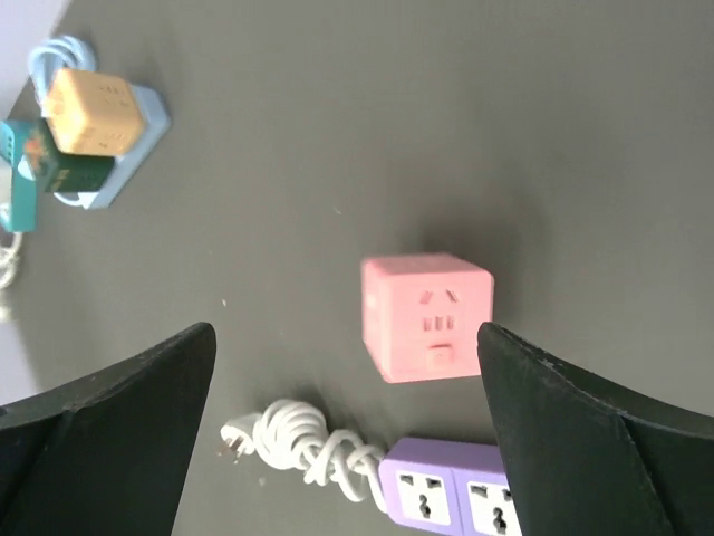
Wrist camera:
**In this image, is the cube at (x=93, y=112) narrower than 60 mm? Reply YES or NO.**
NO

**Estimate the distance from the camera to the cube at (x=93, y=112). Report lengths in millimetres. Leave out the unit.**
376

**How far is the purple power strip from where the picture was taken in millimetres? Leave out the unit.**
284

